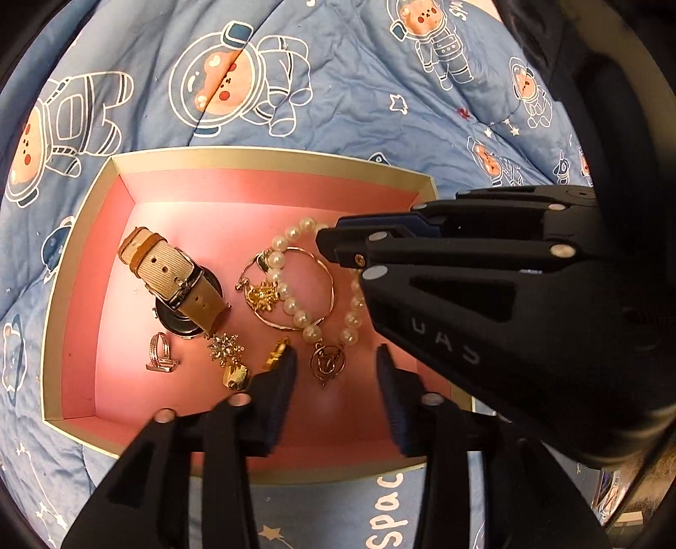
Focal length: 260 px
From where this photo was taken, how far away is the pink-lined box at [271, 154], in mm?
The pink-lined box at [271, 154] sits about 122 mm away.
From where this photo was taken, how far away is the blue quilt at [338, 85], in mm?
The blue quilt at [338, 85] sits about 166 mm away.
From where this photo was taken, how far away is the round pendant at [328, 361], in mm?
The round pendant at [328, 361] sits about 135 mm away.
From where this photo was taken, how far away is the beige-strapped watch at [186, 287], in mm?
The beige-strapped watch at [186, 287] sits about 82 mm away.
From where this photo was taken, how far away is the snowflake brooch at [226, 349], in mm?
The snowflake brooch at [226, 349] sits about 114 mm away.
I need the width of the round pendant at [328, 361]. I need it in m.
My estimate is 0.02 m.
